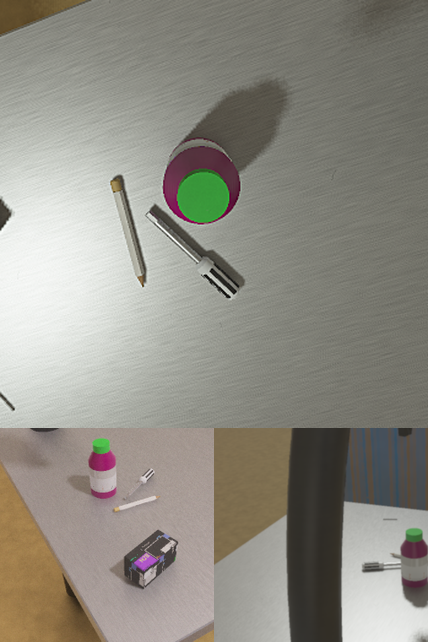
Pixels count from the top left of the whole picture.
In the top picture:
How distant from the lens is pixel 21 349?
39.2 centimetres

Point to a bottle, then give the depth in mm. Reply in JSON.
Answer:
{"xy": [201, 181], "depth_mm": 259}

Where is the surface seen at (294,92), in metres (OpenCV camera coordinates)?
(0.060, -0.091, 0.350)

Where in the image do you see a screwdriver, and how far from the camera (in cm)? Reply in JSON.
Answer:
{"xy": [201, 262], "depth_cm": 36.7}

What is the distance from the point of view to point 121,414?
1.362 ft

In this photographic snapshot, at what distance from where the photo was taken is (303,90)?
350 mm

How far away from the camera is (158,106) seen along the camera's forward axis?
346 millimetres

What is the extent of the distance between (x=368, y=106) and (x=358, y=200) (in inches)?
2.87

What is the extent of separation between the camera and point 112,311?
1.271 feet

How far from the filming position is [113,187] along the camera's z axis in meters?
0.352

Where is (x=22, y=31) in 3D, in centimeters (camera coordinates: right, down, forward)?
(-14.3, -13.7, 32.5)

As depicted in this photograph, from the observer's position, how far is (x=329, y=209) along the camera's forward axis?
1.233 ft

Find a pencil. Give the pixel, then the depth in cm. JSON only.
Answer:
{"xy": [128, 230], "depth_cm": 36.2}

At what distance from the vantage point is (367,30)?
343mm
